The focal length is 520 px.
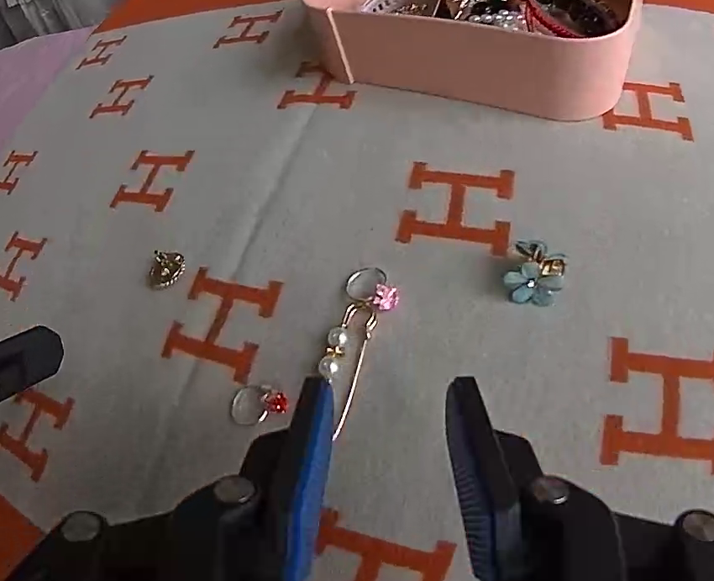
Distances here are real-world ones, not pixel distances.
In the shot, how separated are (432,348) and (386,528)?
2.53 inches

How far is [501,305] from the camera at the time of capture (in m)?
0.180

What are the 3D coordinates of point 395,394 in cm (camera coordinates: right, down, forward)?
(1.3, 3.6, 17.3)

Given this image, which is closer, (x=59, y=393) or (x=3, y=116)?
(x=59, y=393)

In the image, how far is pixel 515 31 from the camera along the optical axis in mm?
187

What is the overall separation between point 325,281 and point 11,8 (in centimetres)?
201.6

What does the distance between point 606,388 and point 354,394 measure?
0.283 feet

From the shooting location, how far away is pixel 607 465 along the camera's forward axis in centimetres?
14.1

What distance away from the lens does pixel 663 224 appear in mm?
177

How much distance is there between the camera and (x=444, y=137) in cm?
22.9

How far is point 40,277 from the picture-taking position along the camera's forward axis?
10.05 inches

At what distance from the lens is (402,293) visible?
7.58 inches

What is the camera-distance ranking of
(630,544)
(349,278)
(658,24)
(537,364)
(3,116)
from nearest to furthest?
(630,544), (537,364), (349,278), (658,24), (3,116)

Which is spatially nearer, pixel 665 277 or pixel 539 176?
pixel 665 277

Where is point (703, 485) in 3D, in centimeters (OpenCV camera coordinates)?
(10.8, 6.4, 12.7)

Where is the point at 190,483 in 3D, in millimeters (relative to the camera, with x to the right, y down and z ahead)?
(-62, 71, 174)

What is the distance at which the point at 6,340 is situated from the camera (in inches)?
5.85

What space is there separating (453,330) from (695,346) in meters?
0.088

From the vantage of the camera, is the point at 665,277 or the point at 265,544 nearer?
the point at 265,544

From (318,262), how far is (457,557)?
12.5 cm

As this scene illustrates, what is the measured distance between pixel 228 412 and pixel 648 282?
6.41 inches

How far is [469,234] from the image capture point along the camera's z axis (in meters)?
0.198

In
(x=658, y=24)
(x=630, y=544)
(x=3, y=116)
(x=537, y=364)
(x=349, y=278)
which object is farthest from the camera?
(x=3, y=116)
